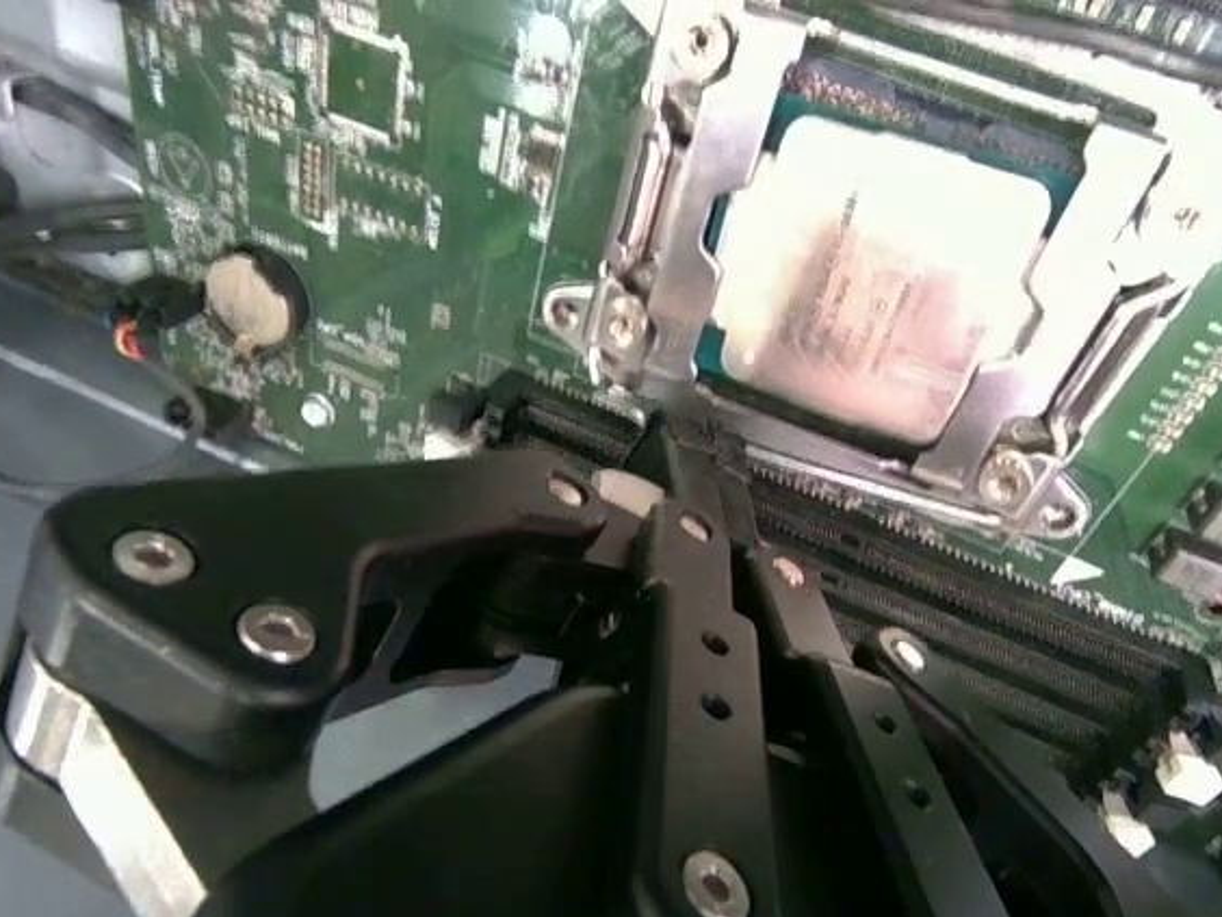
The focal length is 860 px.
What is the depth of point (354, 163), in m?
0.158
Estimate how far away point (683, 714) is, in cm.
7.9
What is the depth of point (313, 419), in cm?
19.4
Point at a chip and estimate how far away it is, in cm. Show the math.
Pixel: (876, 250)
Edges: (721, 229), (1021, 329)
Size in pixels = sqrt((1021 - 721)^2 + (329 - 229)^2) = 316 px
Physical size: about 4.8 cm
Distance = focal length * physical size / size in pixels = 860 * 4.8 / 316 = 13.1 cm
